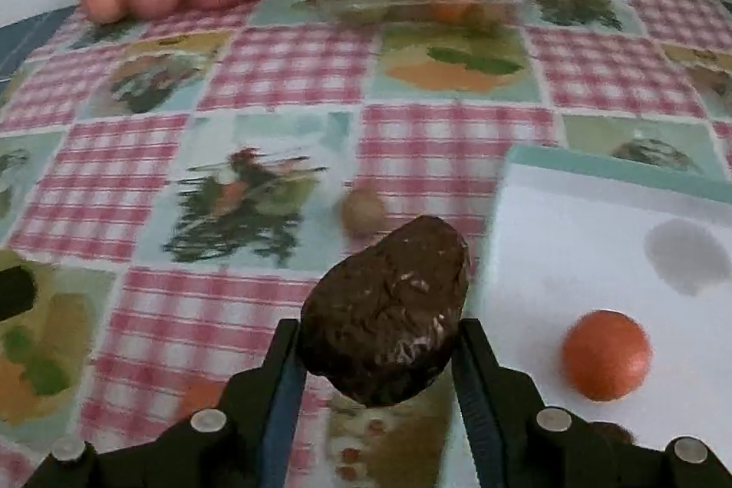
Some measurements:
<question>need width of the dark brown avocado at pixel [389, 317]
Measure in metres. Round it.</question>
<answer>Around 0.04 metres across.</answer>
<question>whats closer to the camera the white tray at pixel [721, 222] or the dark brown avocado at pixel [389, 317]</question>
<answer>The nearer one is the dark brown avocado.</answer>
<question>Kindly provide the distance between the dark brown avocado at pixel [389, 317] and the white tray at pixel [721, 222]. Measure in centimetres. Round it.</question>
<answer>It comes to 24 centimetres.</answer>
